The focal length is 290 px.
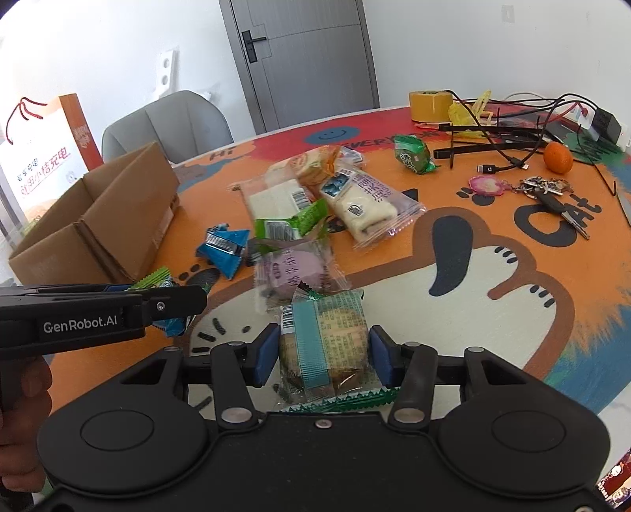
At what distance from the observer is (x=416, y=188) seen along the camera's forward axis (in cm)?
29.0

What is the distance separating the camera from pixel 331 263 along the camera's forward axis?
0.201m

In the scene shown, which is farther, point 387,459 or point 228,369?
point 228,369

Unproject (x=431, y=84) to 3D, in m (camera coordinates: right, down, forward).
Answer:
(0.473, -0.775, 1.066)

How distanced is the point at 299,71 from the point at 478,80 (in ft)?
4.192

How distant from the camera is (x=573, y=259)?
0.578 ft

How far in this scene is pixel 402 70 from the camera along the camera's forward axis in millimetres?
1292

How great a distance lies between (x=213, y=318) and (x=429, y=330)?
152 mm

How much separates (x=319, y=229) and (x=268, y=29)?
6.189 feet

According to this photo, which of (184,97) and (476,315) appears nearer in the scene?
(476,315)

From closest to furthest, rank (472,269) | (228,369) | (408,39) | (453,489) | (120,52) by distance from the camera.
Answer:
(453,489) → (228,369) → (472,269) → (408,39) → (120,52)

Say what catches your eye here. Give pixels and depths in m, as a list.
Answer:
- table [493,315]: 0.164 m
- tape roll [430,105]: 0.423 m
- blue pack [227,250]: 0.237 m
- green pack [290,227]: 0.209 m
- small orange [558,158]: 0.257 m
- purple pack [294,272]: 0.194 m

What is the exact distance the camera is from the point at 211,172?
45.3 cm

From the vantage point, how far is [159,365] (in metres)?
0.078

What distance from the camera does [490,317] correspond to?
163 mm

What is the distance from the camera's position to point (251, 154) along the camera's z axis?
47.4cm

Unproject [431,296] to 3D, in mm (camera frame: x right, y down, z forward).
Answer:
(72, 24, 186)

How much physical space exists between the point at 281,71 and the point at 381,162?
5.579ft
